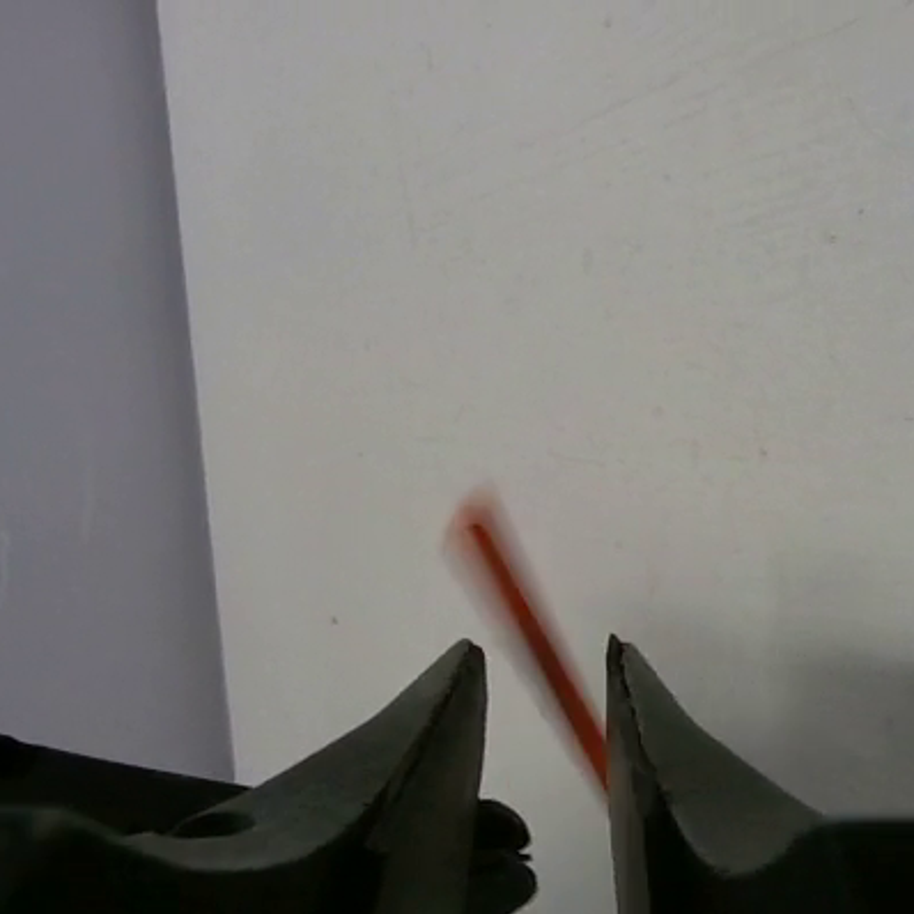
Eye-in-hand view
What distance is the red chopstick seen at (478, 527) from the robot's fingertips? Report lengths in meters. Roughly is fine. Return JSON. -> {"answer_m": 0.19}
